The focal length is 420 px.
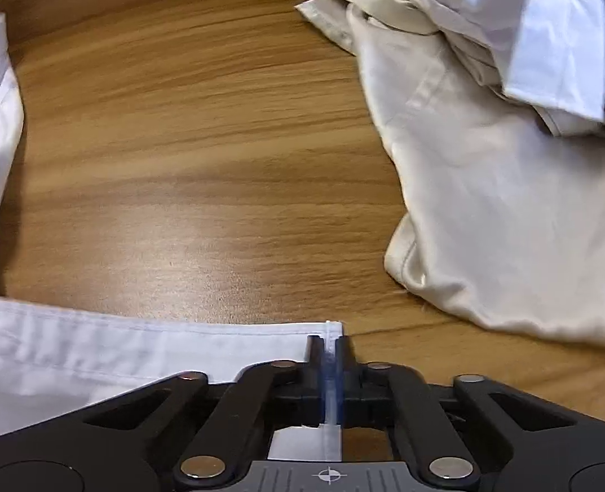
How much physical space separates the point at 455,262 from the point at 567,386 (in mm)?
76

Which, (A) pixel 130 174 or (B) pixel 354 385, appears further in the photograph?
(A) pixel 130 174

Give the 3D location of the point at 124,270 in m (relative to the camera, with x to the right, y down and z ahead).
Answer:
(-0.086, 0.012, 0.191)

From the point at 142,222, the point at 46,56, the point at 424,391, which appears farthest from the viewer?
the point at 46,56

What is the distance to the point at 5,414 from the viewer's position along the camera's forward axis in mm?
140

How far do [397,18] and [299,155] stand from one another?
0.464 feet

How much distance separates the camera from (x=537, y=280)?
0.563 ft

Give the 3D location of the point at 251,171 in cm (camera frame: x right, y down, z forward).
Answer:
(-2.8, -3.9, 22.3)

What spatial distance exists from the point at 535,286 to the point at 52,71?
15.64 inches

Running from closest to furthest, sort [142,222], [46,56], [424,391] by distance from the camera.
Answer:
1. [424,391]
2. [142,222]
3. [46,56]

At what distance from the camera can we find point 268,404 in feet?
0.273

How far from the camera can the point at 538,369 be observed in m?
0.154

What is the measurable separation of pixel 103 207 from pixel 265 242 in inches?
3.80

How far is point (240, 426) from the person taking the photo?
0.229 feet

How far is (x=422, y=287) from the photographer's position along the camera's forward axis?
0.170 metres

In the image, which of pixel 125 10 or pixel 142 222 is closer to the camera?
pixel 142 222

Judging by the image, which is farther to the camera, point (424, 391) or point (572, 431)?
point (424, 391)

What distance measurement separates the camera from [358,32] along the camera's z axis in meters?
0.273

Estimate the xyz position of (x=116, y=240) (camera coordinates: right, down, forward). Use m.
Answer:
(-0.095, -0.003, 0.201)

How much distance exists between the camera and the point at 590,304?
0.159 m

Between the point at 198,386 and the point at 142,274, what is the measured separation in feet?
0.387

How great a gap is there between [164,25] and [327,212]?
0.265 metres

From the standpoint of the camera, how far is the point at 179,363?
151mm
